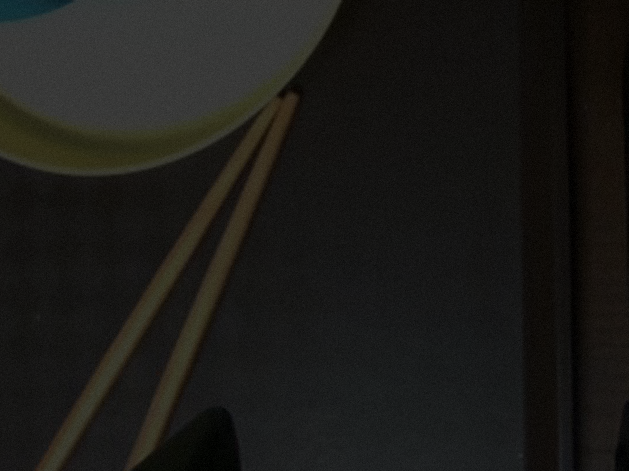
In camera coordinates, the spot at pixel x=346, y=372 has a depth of 10.0 in.
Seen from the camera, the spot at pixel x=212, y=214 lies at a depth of 10.5 in.
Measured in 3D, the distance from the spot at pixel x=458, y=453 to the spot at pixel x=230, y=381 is 3.2 in.
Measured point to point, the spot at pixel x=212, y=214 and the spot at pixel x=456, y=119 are 3.5 in apart.
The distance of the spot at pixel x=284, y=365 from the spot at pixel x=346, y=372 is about 0.9 in.
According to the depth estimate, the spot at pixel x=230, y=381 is 10.6 in from the camera.
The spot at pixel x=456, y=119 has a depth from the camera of 9.4 in.
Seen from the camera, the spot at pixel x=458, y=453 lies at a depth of 9.6 in.
